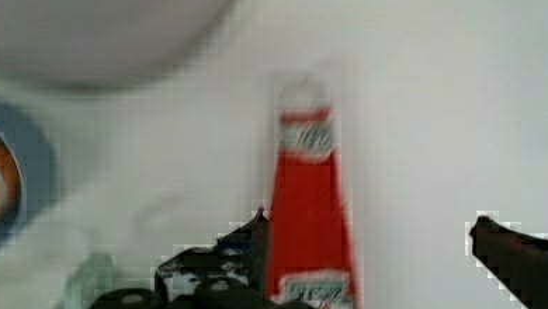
Given 0.2 meters, is the spot at pixel (489,84) nearer the camera than that? Reply YES or NO.
Answer:
NO
Estimate depth: the spot at pixel (427,80). I need it in m.
Answer:
The camera sees the spot at pixel (427,80) at a depth of 0.296 meters.
What distance is the spot at pixel (426,225) from the camera at? I need it in m.
Answer:
The camera's distance to the spot at pixel (426,225) comes out to 0.286 meters.
Guess how far the spot at pixel (408,270) is from the lens. I need it in m.
Answer:
Relative to the camera, the spot at pixel (408,270) sits at a depth of 0.283 meters.
